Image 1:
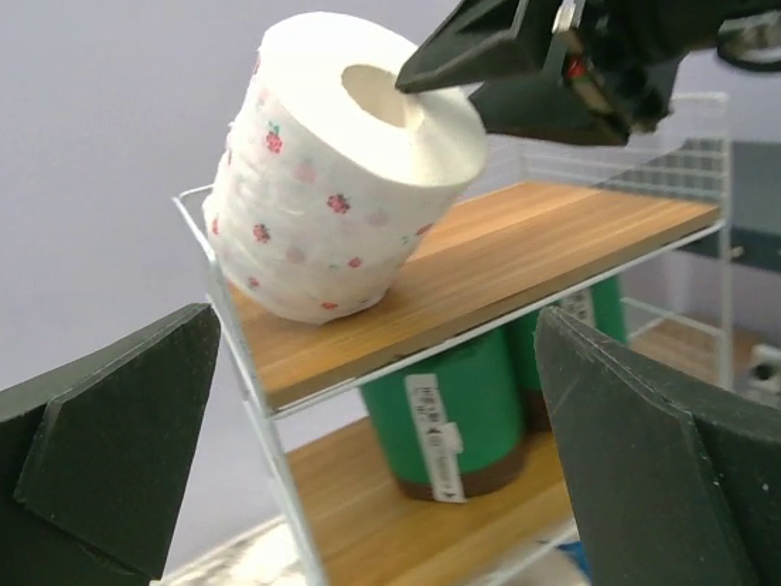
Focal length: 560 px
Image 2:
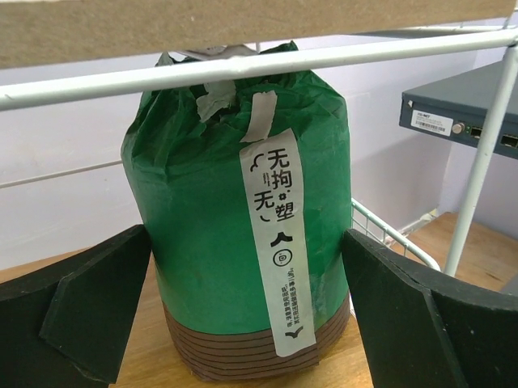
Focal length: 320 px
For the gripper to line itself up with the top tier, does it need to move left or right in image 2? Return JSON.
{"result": "left"}

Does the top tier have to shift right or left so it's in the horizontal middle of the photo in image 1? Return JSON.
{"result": "left"}

